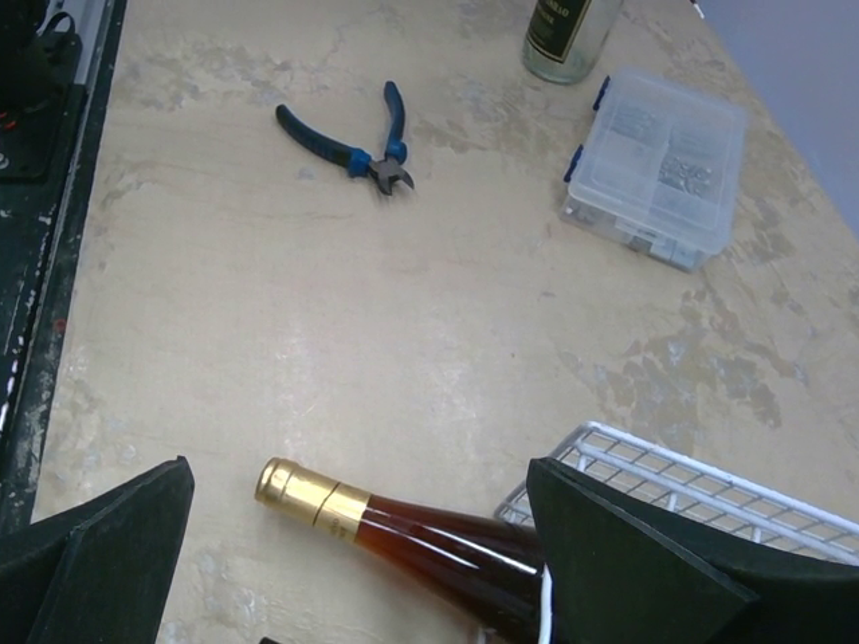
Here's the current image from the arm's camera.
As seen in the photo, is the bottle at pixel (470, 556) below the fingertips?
yes
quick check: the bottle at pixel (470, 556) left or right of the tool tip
right
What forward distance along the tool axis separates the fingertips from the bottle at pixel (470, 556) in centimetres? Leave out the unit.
6.1
